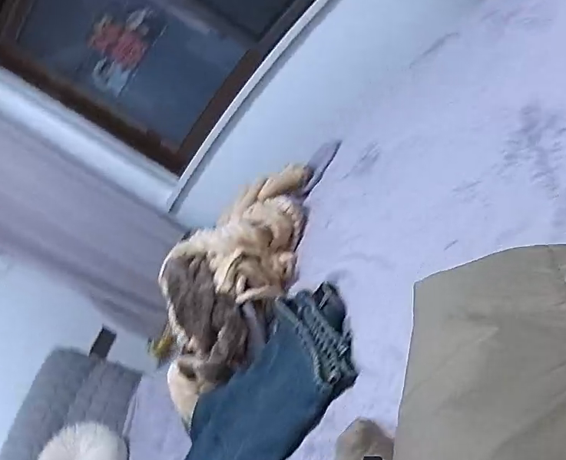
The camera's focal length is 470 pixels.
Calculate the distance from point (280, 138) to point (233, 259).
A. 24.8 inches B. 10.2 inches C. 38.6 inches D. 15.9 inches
C
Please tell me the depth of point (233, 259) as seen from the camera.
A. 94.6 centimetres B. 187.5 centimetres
A
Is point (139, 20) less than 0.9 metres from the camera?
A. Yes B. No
B
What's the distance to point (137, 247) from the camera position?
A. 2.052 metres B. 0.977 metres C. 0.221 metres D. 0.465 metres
A
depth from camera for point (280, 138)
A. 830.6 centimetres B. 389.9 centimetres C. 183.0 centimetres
C
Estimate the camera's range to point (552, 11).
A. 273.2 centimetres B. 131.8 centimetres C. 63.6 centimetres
C
